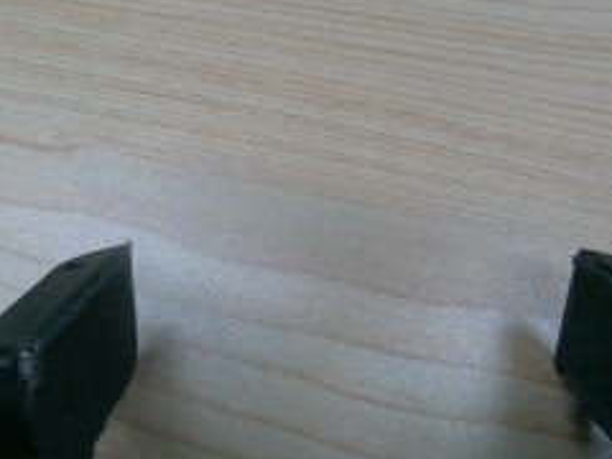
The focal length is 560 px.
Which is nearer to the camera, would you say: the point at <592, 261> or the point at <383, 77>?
The point at <592, 261>.
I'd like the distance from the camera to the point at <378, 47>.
143mm.
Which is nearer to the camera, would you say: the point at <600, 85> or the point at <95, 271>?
The point at <95, 271>.
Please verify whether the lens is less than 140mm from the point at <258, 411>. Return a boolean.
True
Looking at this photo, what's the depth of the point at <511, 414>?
96mm.
